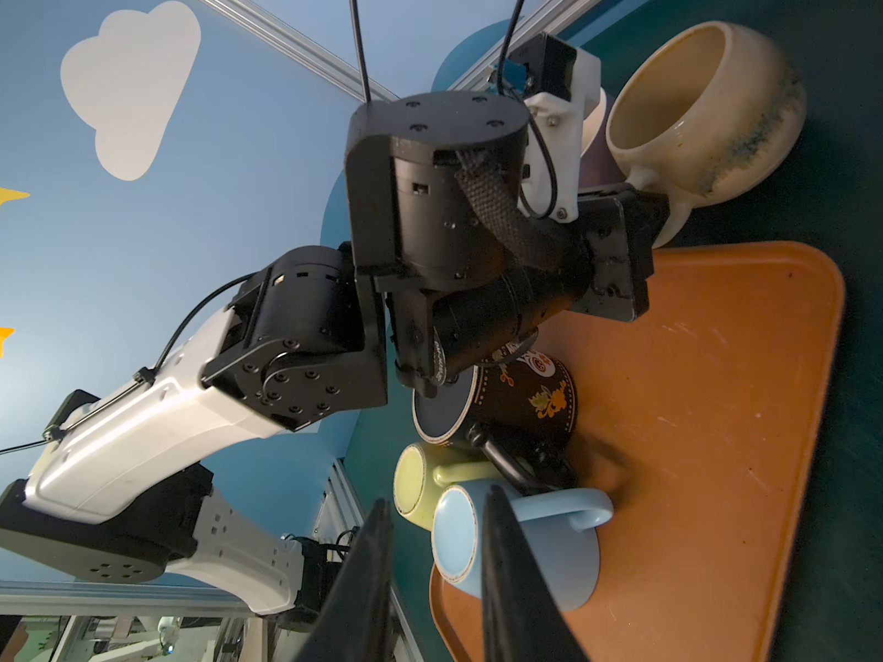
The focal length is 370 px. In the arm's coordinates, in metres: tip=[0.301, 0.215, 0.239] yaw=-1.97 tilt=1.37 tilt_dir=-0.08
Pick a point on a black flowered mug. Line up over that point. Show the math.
Black flowered mug: at (526, 400)
Where the gripper would land: (802, 594)
Error right in the picture ≈ -0.096 m
Error up in the picture ≈ 0.127 m
Picture right, in the arm's axes = (cos(yaw), sin(yaw)) = (cos(-1.97), sin(-1.97)) = (-0.389, -0.921)
Picture up, in the arm's axes = (-sin(yaw), cos(yaw)) = (0.921, -0.389)
Move = error right × picture right + error up × picture up = -0.096 × (-0.389, -0.921) + 0.127 × (0.921, -0.389) = (0.154, 0.039) m
New position = tip + move = (0.301, 0.215) + (0.154, 0.039) = (0.455, 0.254) m
Length of the move = √(0.154² + 0.039²) = 0.159 m
Lined up before the move (within 0.02 m)? 0.159 ≥ 0.02, so no
